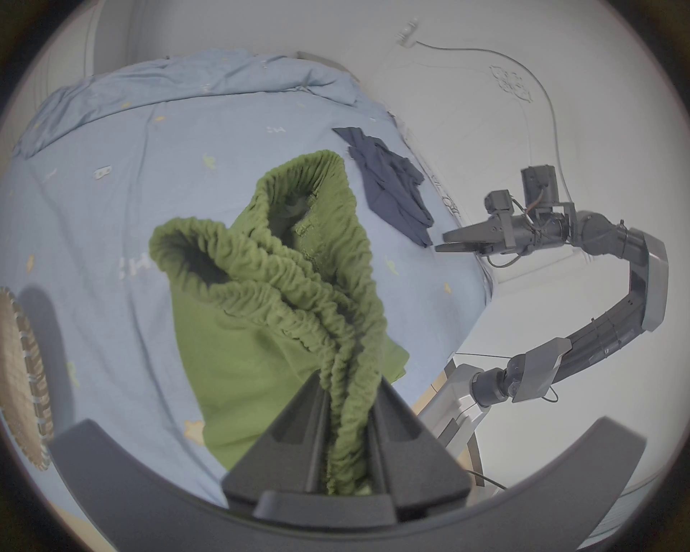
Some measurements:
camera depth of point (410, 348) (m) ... 0.36
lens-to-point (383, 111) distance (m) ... 0.77
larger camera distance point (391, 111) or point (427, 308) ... point (391, 111)
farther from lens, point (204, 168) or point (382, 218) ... point (382, 218)
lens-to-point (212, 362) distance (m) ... 0.18
